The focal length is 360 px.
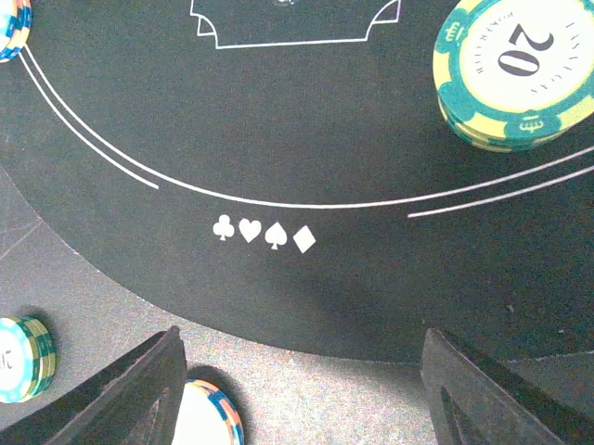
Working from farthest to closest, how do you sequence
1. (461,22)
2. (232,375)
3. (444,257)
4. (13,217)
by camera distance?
(13,217) > (232,375) > (444,257) > (461,22)

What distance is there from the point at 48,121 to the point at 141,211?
0.239 feet

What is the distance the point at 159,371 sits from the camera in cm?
7.9

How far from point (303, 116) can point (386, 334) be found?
7.8 centimetres

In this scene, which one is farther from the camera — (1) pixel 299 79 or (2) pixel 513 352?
(1) pixel 299 79

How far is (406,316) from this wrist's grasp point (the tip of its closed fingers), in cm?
3.7

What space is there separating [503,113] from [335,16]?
0.227 ft

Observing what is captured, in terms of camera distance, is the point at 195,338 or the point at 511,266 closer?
the point at 511,266

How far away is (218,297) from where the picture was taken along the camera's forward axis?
0.138 metres

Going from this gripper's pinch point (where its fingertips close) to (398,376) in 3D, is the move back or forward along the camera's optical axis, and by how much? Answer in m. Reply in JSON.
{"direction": "forward", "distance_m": 0.020}

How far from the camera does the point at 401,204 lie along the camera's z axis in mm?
114

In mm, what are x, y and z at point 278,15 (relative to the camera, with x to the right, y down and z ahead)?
(-5, -76, 131)

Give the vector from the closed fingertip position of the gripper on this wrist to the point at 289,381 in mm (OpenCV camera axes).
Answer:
(-4, 23, 34)

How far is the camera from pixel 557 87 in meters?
0.080

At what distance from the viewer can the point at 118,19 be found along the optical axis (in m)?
0.158

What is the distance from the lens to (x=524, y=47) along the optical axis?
8.2cm

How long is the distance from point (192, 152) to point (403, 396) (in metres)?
0.115

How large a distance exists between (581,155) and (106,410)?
0.126 m

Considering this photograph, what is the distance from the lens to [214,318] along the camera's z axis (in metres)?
0.138

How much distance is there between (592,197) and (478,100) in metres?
0.044

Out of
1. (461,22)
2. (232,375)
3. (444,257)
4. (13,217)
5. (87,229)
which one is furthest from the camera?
(13,217)

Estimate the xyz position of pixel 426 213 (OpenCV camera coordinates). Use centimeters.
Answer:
(4.1, -0.3, 11.2)

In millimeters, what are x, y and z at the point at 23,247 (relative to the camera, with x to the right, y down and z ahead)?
(-136, 12, 181)

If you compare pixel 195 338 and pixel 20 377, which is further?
pixel 20 377

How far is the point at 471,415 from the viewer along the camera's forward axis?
7.0cm

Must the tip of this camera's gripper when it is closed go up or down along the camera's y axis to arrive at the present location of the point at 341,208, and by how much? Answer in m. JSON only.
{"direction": "up", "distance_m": 0.038}

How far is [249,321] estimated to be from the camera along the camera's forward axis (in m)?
0.133
